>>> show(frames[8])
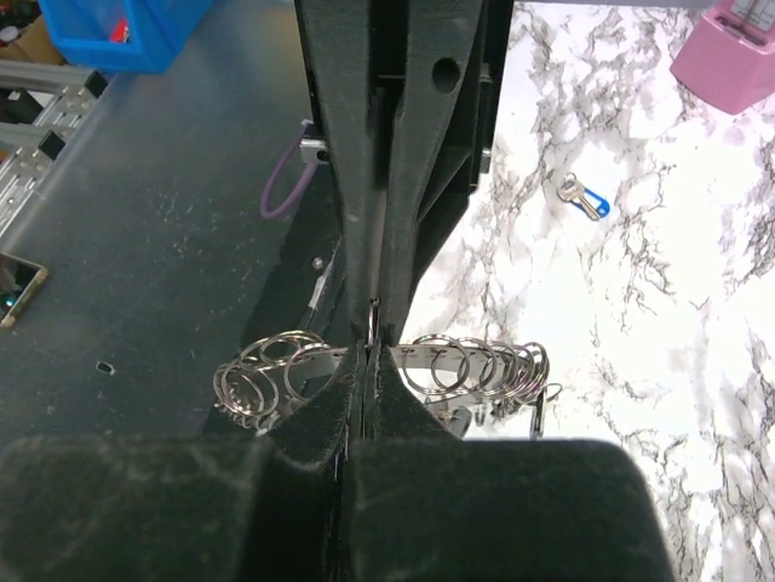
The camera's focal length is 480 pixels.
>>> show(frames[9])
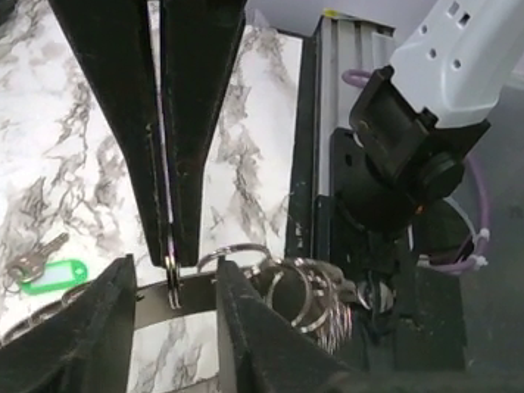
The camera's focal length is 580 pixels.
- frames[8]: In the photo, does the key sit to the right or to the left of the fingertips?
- right
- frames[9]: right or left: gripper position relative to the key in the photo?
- right
